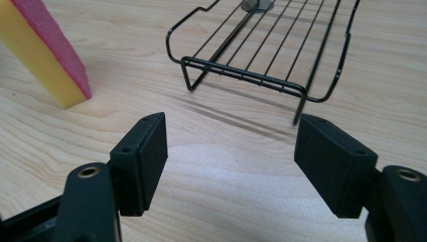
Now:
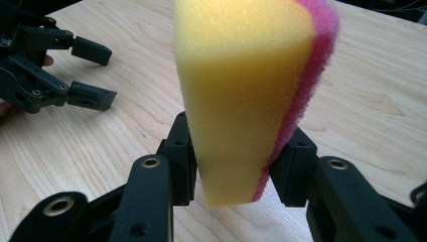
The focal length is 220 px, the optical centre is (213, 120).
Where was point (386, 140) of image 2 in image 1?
[193, 48]
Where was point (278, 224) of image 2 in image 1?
[114, 111]
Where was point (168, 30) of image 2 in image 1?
hidden
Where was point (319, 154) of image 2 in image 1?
[147, 67]
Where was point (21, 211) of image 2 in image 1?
out of view
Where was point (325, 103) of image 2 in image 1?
[156, 38]
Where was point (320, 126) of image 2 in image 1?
[151, 52]
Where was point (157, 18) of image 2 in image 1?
hidden
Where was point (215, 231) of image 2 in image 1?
[69, 129]
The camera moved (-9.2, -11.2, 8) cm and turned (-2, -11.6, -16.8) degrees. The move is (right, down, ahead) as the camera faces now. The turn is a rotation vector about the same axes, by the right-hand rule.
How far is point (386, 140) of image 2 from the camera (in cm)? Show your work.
Same point in image 1: (193, 48)
Lens distortion: small
Without the rotation = (193, 48) rotated by (2, 11.6, 16.8) degrees = (261, 42)
Shift in x = 261 − 386 = -125 px
Pixels from centre = 261 − 213 = 48 px
Depth = (focal length × move right − pixels from centre × move ahead) ÷ shift = (220 × (-9.2) − 48 × 8) ÷ (-125) = (-2024 − 384) ÷ (-125) = -2408 ÷ (-125) = 19.3 cm
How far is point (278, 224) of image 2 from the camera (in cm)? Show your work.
Same point in image 1: (114, 111)
Lens distortion: small
Without the rotation = (114, 111) rotated by (2, 11.6, 16.8) degrees = (170, 84)
Shift in y = 84 − 224 = -140 px
Pixels from centre = 84 − 120 = -36 px
Depth = (focal length × move down − pixels from centre × move ahead) ÷ shift = (220 × (-11.2) − (-36) × 8) ÷ (-140) = (-2464 − (-288)) ÷ (-140) = -2176 ÷ (-140) = 15.5 cm
